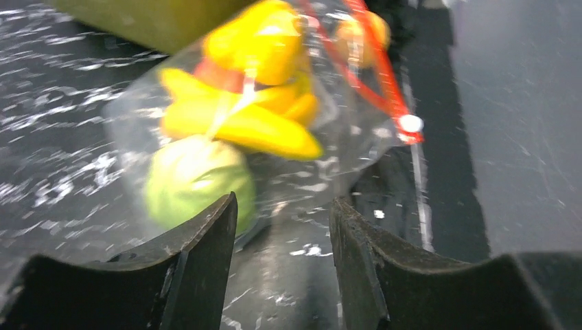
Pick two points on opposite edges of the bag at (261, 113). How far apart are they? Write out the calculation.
Actual span ≈ 19.0 cm
Endpoints: (217, 28), (310, 209)
Apparent span = √((310 − 217)² + (209 − 28)²) = 203 px
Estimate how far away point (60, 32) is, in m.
0.452
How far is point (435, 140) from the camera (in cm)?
30.7
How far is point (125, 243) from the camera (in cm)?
30.9
